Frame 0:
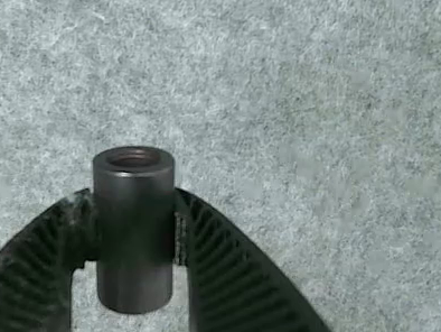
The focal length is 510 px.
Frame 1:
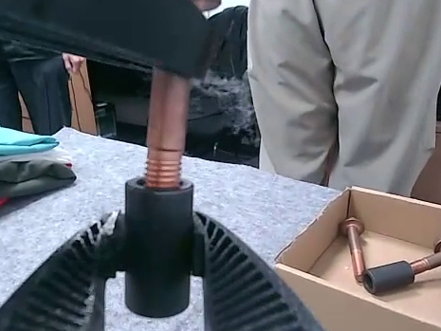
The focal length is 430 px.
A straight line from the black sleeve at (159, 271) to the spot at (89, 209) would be 0.38 m long.
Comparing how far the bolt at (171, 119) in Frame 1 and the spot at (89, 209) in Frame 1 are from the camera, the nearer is the bolt at (171, 119) in Frame 1.
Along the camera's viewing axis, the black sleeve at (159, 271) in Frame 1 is 0.12 m out.
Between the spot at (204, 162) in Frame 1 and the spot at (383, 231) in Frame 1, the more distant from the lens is the spot at (204, 162) in Frame 1.
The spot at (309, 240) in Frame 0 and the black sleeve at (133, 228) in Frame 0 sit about 0.13 m from each other.
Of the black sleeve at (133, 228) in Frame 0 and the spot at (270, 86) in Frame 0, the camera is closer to the black sleeve at (133, 228) in Frame 0.
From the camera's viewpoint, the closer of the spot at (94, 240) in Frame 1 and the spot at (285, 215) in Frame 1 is the spot at (94, 240) in Frame 1.
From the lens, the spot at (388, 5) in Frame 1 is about 0.60 m away.
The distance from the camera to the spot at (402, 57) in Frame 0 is 0.23 m.
